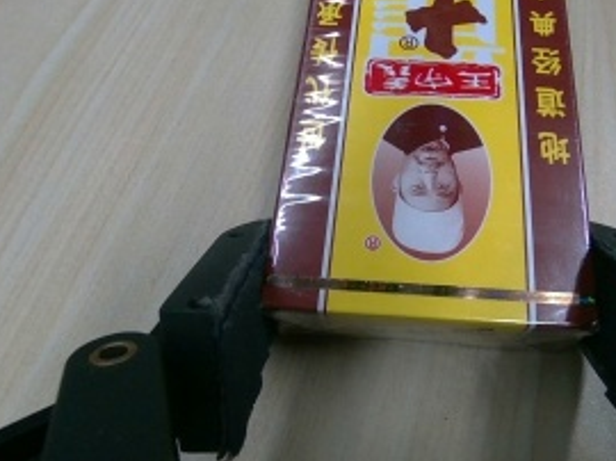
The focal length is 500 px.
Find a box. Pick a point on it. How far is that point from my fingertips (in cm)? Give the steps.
Where the fingertips would meet: at (421, 256), depth ≈ 11.4 cm
Box: at (430, 229), depth ≈ 8.0 cm
Ahead = object depth − fingertip depth = 8.0 − 11.4 = -3.4 cm
Right of the fingertips ≈ -0.1 cm
Down from the fingertips ≈ -0.7 cm
Distance = √(ahead² + right² + down²) = √((-3.4)² + (-0.1)² + (-0.7)²) = 3.5 cm
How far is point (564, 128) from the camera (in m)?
0.09
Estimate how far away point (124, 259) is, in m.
0.12
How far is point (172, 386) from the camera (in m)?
0.07
